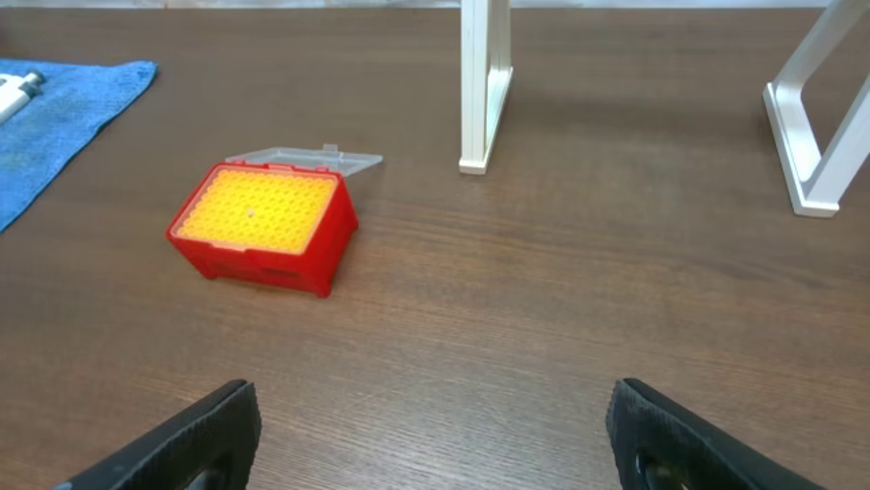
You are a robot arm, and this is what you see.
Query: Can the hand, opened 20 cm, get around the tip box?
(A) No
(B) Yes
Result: B
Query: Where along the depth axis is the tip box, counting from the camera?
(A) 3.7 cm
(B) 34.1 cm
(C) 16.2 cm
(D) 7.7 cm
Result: B
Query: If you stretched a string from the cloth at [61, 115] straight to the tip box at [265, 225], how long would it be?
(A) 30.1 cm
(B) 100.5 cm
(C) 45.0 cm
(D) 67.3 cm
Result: C
